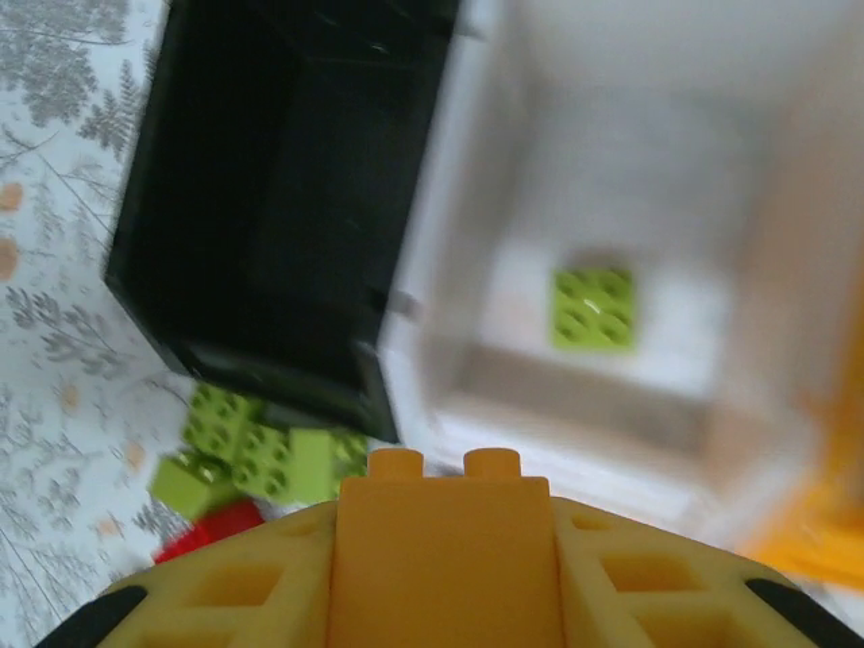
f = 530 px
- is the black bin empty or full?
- it looks empty
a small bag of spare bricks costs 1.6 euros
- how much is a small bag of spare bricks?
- it costs 1.6 euros.
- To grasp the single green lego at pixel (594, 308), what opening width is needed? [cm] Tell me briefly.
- Around 3 centimetres, I'd say.
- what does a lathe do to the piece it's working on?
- it spins the piece while a cutting tool shapes it.
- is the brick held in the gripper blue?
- no, it's orange-yellow
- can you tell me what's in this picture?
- a gripper is holding an orange-yellow toy brick near a black bin and a white bin, with green and red bricks lying on a patterned surface.
